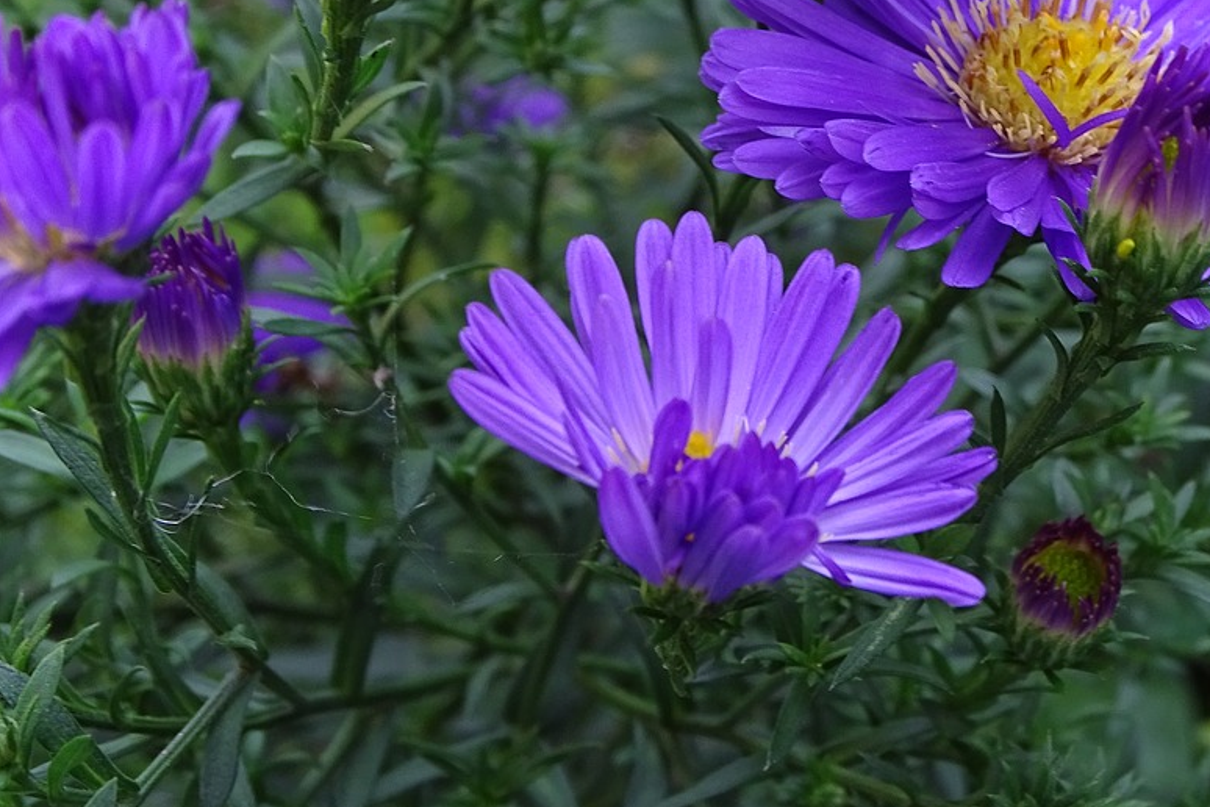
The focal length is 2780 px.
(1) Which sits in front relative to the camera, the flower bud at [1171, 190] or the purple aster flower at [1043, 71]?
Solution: The flower bud.
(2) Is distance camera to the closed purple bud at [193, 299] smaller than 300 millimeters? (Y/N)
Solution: Y.
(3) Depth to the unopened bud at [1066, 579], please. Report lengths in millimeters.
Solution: Roughly 160 millimeters.
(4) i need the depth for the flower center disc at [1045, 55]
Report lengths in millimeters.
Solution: Roughly 167 millimeters.
